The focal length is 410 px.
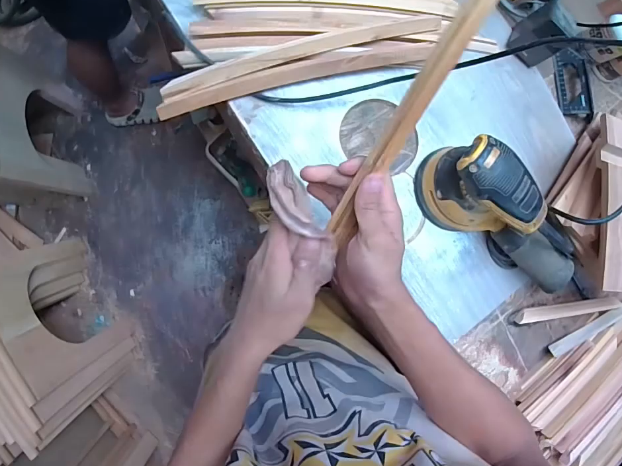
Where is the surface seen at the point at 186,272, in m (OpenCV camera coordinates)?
(-0.412, 0.124, 1.302)

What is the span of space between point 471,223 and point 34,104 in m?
1.499

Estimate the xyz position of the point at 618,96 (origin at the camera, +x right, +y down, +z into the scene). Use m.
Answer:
(0.626, -0.302, 0.635)

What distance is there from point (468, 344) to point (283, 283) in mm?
344

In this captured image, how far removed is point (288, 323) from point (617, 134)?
0.513 meters

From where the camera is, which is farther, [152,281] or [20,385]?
[152,281]

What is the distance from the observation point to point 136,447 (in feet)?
3.810

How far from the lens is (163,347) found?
1.247m

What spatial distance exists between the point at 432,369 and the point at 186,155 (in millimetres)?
1152

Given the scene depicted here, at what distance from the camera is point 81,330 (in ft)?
3.898

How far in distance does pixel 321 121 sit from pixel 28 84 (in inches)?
36.61

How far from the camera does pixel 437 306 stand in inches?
21.69

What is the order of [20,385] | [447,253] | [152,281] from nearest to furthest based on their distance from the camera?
1. [447,253]
2. [20,385]
3. [152,281]

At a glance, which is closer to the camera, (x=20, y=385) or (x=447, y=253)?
(x=447, y=253)

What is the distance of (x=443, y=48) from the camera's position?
0.279 metres

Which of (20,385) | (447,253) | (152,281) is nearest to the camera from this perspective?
(447,253)

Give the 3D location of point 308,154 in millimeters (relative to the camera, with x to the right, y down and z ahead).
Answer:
(-4, -102, 524)

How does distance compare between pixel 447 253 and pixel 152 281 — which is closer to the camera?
pixel 447 253

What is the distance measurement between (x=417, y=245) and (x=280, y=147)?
8.90 inches

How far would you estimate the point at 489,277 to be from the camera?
1.832 ft

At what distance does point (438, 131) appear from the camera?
0.556m

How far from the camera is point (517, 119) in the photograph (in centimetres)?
58.0

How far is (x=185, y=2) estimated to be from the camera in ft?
1.653
